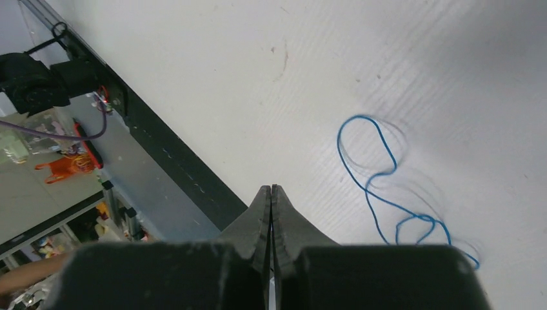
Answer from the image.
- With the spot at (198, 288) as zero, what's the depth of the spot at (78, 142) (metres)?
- 0.832 m.
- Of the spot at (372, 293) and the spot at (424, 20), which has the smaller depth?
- The spot at (372, 293).
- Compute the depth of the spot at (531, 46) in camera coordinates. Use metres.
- 0.151 m.
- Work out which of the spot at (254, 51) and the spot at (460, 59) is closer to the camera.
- The spot at (460, 59).
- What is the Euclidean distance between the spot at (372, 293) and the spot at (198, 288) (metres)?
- 0.018 m.
